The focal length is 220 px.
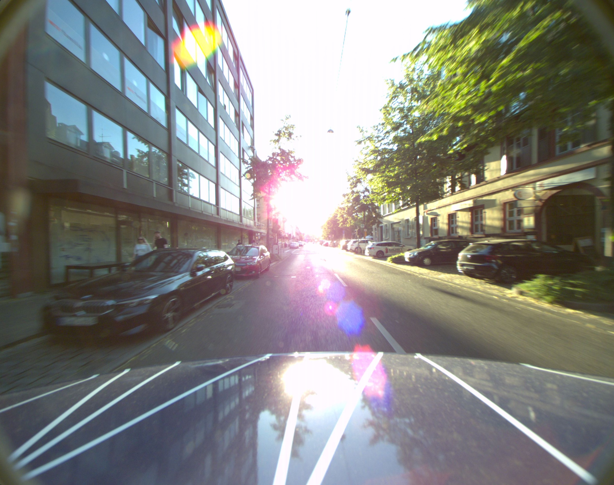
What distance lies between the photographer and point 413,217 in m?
25.8

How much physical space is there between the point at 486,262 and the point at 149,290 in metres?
9.54

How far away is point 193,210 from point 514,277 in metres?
16.2

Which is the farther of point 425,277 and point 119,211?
point 425,277

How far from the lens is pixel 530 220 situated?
11.9m

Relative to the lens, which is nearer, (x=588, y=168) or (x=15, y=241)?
(x=15, y=241)

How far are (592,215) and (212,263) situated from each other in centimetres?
1922

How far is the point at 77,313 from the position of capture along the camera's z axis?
10.1 ft

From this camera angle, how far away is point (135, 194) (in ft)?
30.6

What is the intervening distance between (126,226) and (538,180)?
20069 millimetres

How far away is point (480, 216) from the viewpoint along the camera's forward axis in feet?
51.7

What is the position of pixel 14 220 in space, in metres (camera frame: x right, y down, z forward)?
(-7.48, -0.62, 5.49)

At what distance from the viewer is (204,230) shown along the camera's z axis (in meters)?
15.6

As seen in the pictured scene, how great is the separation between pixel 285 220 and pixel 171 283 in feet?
191

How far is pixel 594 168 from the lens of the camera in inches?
361

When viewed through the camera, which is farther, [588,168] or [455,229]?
[455,229]

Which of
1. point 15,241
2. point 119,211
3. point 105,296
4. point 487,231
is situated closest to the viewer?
point 105,296

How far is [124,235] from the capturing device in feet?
29.4

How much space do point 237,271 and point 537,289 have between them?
924 cm

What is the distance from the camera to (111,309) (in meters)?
3.24

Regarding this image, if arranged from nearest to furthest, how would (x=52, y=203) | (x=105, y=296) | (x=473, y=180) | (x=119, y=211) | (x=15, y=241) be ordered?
1. (x=105, y=296)
2. (x=15, y=241)
3. (x=52, y=203)
4. (x=119, y=211)
5. (x=473, y=180)

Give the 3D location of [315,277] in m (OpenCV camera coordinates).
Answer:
(0.35, 1.52, 10.08)

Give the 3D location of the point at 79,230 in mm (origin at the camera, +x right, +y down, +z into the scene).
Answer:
(-7588, -475, 7151)
